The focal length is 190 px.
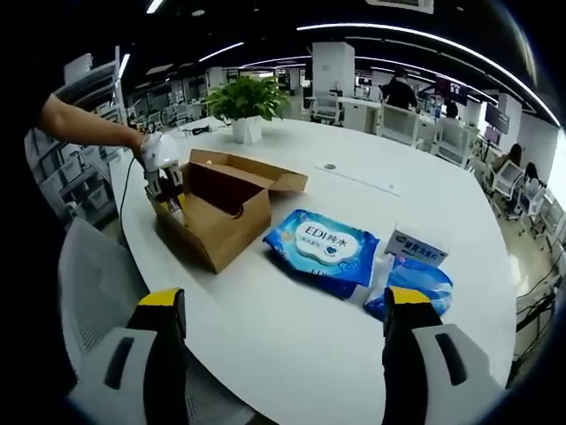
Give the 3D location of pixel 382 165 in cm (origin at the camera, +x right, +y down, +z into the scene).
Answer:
(37.5, -17.2, 62.5)

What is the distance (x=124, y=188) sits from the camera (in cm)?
59.7

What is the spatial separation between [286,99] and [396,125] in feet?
4.998

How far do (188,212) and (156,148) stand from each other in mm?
204

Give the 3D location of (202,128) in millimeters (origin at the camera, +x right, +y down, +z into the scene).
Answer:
(-561, -559, 1106)

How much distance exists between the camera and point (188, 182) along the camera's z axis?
49.4cm

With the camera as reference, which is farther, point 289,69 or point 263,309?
point 289,69

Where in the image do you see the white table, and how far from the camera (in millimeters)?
(292, 353), 194 millimeters

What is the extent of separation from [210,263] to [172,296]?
0.687 feet

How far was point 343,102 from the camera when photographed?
270.3 cm

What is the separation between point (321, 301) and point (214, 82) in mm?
6925

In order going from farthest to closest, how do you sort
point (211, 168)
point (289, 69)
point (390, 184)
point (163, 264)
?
point (289, 69)
point (390, 184)
point (211, 168)
point (163, 264)

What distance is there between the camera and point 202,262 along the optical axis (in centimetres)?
31.9

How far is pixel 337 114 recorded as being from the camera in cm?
288.3

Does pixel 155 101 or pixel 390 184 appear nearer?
pixel 390 184

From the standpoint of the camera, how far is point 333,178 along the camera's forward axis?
0.544 meters

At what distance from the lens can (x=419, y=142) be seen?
61.78 inches

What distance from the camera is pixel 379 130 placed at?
1.783 metres
